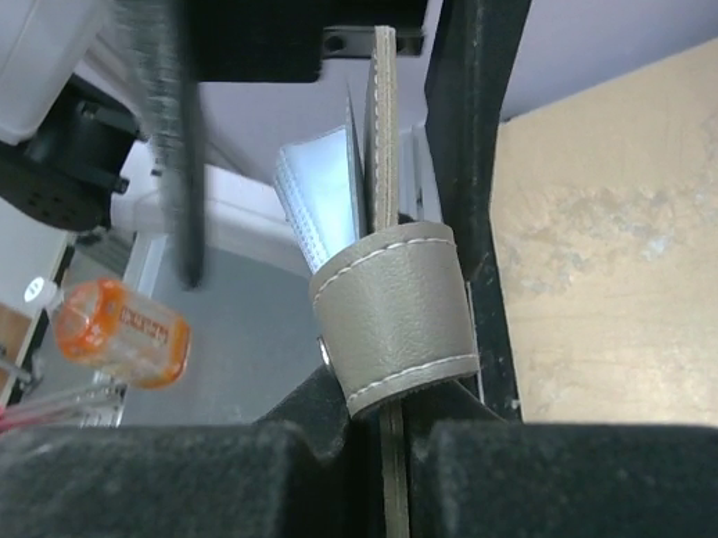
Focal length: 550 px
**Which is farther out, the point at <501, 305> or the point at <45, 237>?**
the point at <45, 237>

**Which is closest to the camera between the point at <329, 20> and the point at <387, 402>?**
the point at <387, 402>

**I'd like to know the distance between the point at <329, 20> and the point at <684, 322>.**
0.410 m

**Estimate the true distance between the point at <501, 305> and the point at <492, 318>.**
0.015 m

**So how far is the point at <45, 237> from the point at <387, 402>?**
3.152 m

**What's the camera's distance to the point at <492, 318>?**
0.541 m

